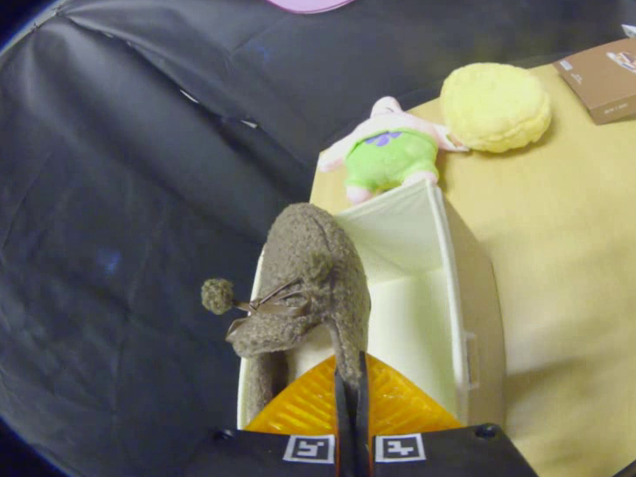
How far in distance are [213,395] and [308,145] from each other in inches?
31.50

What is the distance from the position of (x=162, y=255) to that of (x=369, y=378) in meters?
0.624

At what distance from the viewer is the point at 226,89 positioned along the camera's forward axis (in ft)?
2.036

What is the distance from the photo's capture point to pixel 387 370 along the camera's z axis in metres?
0.118

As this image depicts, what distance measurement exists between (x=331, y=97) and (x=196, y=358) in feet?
2.606

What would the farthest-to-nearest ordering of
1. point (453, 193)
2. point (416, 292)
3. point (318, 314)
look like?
point (453, 193), point (416, 292), point (318, 314)

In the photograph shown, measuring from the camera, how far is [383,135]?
36.7 cm

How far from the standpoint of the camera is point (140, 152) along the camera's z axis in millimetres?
570

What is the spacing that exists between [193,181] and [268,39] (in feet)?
1.430

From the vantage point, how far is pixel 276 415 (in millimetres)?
87

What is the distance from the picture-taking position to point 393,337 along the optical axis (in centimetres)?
30.4

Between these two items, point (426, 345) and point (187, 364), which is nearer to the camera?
point (426, 345)

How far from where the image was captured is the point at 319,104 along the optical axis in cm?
65.4

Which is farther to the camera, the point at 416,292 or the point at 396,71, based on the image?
the point at 396,71

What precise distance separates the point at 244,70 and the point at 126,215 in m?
0.479

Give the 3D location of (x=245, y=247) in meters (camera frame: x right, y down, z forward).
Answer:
(-0.192, 0.025, 0.741)

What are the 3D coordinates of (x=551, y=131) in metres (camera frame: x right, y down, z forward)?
(0.322, -0.181, 0.279)

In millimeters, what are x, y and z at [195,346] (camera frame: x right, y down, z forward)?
(-303, 290, 605)

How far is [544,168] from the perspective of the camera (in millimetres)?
275

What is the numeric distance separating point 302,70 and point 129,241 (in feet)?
1.958

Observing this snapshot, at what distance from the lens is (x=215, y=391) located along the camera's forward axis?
59.8 cm

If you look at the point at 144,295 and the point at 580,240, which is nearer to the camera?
the point at 580,240

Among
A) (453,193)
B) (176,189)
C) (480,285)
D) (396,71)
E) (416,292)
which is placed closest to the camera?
(480,285)
